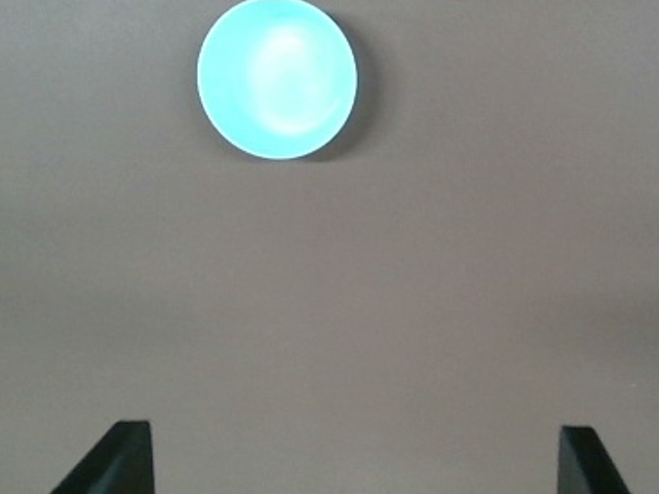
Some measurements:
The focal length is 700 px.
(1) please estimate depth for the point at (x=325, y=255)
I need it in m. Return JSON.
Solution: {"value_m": 0.587}
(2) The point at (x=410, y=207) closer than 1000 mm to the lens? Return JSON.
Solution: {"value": true}
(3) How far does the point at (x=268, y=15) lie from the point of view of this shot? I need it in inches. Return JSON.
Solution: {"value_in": 20.3}
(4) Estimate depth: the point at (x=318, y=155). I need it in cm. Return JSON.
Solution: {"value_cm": 56.6}
